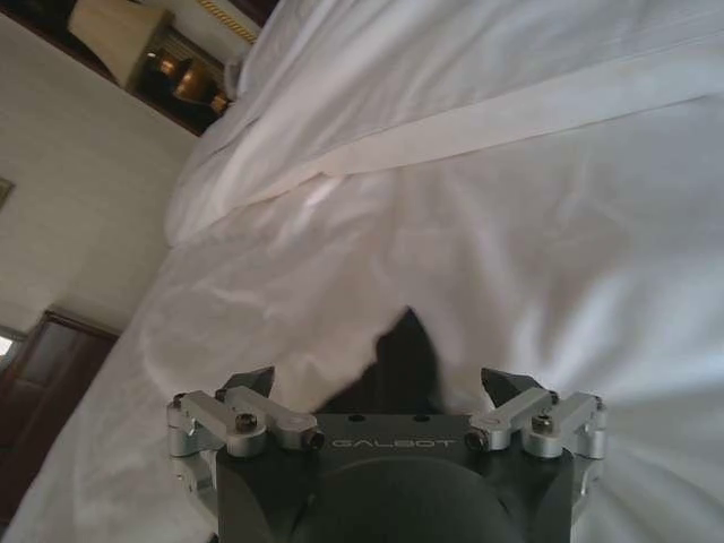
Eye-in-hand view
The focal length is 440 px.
Give the 3D distance separating point 464,88 and point 201,268. Measure in millimetres. A rough figure will do. Answer in a sentence. -> Measured point to point, point 464,88 and point 201,268 are 668 millimetres apart.
Give the 3D distance separating point 572,143 and point 216,312. Measure in millimetres. A rough figure will do. Answer in a sentence. -> Measured point to point, point 572,143 and point 216,312 are 515 millimetres apart.
Give the 3D distance separating point 444,276 and point 475,397. Measure in millimetres. A rough figure will do. Answer in a sentence. -> Measured point to point, point 444,276 and point 475,397 are 89 millimetres apart.
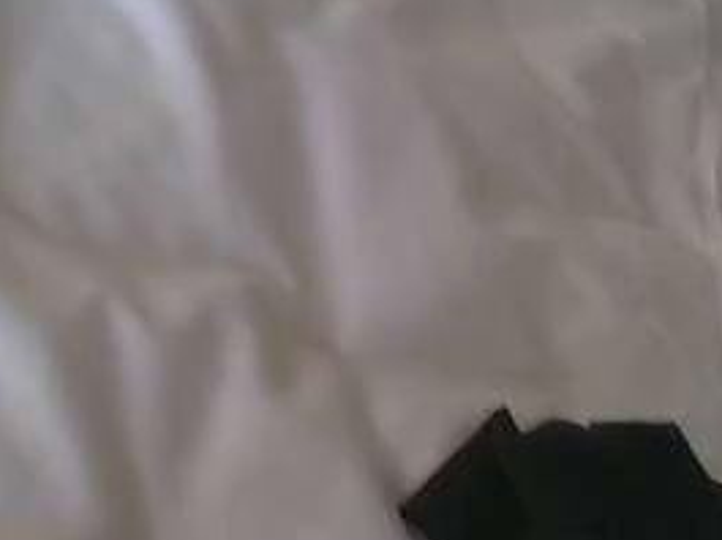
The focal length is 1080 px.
Give the 3D distance separating point 9,325 and point 271,249. Measure in millimetres. A rough figure will do. Answer in a sentence. -> Measured point to point, point 9,325 and point 271,249 are 99 millimetres apart.
Give the 3D distance separating point 47,375 and point 513,265. Measure in millimetres. A rough figure will do. Answer in a sentence. -> Measured point to point, point 47,375 and point 513,265 are 192 millimetres apart.
Give the 3D distance separating point 83,470 and point 181,50. Measure in millimetres. A rough figure will do. Answer in a sentence. -> Measured point to point, point 83,470 and point 181,50 are 179 millimetres apart.
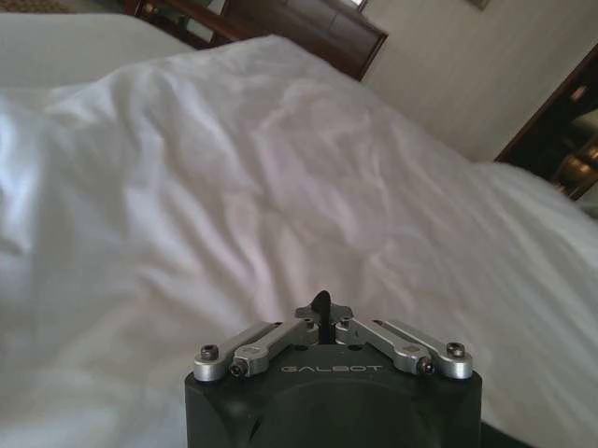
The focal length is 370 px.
Give the 3D distance separating point 294,284 and point 81,383. Measure in millimetres. A rough figure will do. Answer in a sentence. -> Measured point to point, point 294,284 and point 81,383 are 157 millimetres apart.
Give the 3D distance separating point 143,114 and point 183,152. Measure in millimetres. A rough figure will do. Answer in a sentence. -> Measured point to point, point 143,114 and point 183,152 are 58 millimetres apart.
Give the 3D distance separating point 175,226 and point 121,204. Measure in millimetres. A rough figure will do. Answer in a sentence. -> Measured point to point, point 175,226 and point 121,204 are 42 millimetres apart.
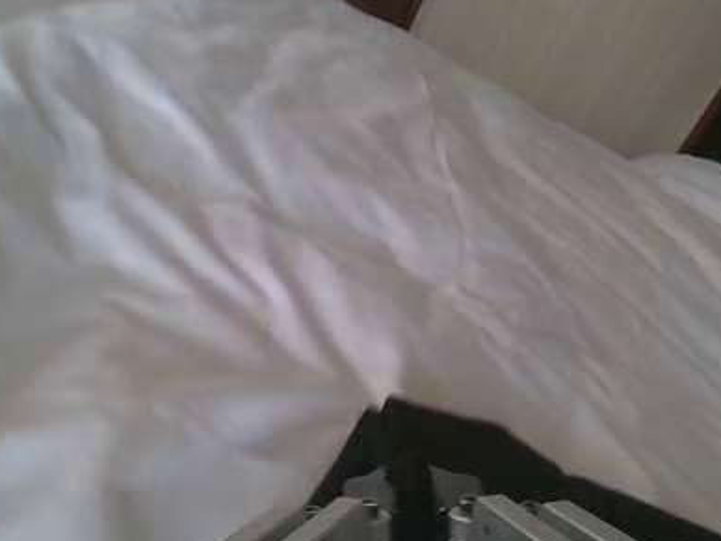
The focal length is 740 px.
Give the 3D distance separating point 653,110 and point 549,93. Measure in millimetres. A rough figure will do. Answer in a sentence. -> Measured point to point, point 653,110 and point 549,93 are 533 millimetres apart.
Give the 3D distance separating point 43,290 and point 283,424. Measure in millimetres. A rough figure will do. Answer in a sentence. -> Measured point to point, point 43,290 and point 283,424 are 120 millimetres apart.
Give the 3D distance separating point 292,21 and point 335,132. Measure in millimetres. A rough figure will do. Answer in a sentence. -> Measured point to point, point 292,21 and point 335,132 are 555 millimetres apart.
